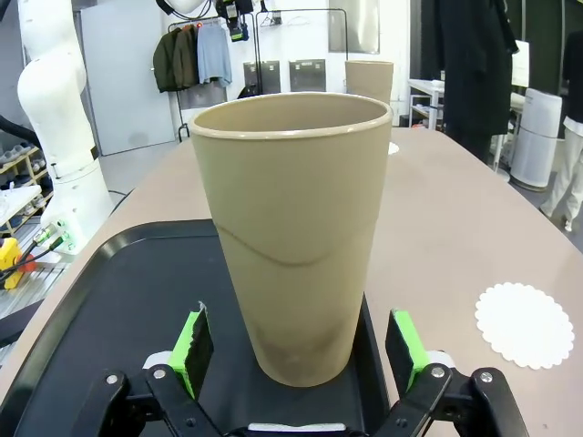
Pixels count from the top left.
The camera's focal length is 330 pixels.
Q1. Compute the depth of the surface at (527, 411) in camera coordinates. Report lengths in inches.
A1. 5.9

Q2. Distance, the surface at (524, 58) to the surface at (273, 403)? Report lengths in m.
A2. 3.140

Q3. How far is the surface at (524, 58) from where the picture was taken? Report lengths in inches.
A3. 80.7

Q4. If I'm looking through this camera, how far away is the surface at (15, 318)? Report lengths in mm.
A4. 403

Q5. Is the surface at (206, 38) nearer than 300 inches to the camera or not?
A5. yes

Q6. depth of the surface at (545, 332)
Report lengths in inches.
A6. 7.9

